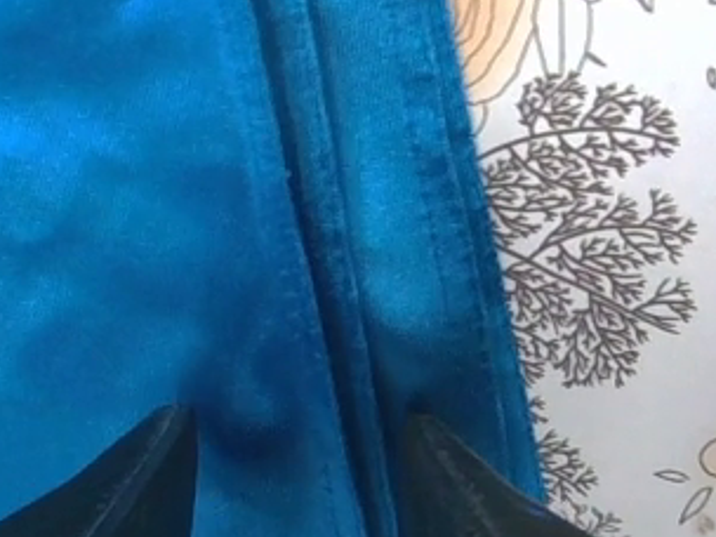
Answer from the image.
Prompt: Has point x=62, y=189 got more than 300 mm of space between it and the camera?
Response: Nope

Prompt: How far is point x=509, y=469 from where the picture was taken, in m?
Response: 0.149 m

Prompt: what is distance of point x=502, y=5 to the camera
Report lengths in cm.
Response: 13.3 cm

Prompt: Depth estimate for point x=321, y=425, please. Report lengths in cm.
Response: 14.9 cm

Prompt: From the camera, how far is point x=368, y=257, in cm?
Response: 14.1 cm

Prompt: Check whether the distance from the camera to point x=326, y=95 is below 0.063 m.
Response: Nope

